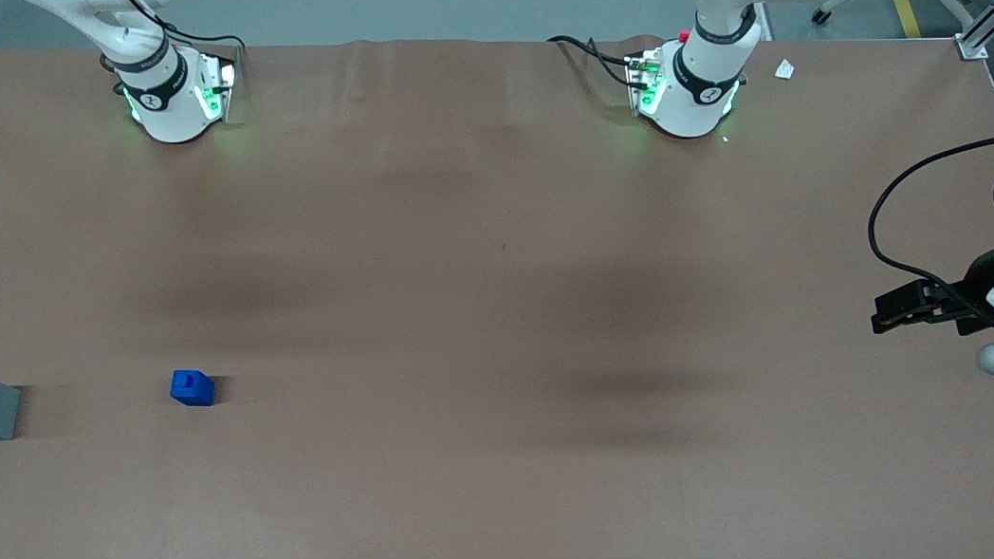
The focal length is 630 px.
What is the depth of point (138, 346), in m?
1.144
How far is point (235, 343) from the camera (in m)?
1.143
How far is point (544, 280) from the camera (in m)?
1.168
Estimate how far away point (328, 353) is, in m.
1.132
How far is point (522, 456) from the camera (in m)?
1.060
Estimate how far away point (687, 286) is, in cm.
115.9
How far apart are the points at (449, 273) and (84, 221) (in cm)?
73.0
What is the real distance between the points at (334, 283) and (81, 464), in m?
0.535
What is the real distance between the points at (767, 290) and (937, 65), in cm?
70.1
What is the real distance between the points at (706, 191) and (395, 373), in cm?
70.7
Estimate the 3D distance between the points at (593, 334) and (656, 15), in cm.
191.0
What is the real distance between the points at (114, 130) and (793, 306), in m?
1.384
